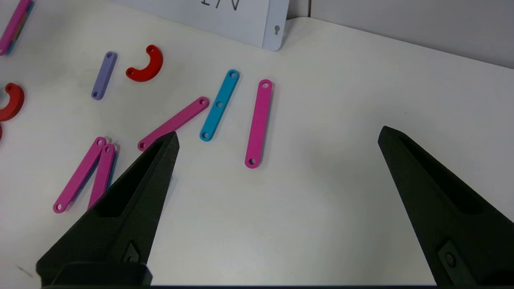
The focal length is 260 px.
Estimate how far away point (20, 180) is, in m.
0.425
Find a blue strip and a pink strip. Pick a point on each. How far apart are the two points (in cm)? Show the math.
Blue strip: pixel (222, 99), depth: about 39.4 cm
Pink strip: pixel (263, 100), depth: about 37.9 cm
Difference in the image plane: about 6.2 cm
Depth difference = 39.4 - 37.9 = 1.5 cm
Total distance = sqrt(difference in the image plane^2 + depth difference^2) = sqrt(6.2^2 + 1.5^2) = 6.4 cm
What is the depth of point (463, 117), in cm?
34.2
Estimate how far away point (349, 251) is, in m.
0.326
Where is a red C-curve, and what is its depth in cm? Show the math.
Position in the image: (141, 75)
Edges: (134, 80), (160, 51)
Span in pixels = sqrt((160 - 134)^2 + (80 - 51)^2) = 39 px
Physical span: about 6.4 cm
Distance = focal length * physical span / span in pixels = 260 * 6.4 / 39 = 42.7 cm
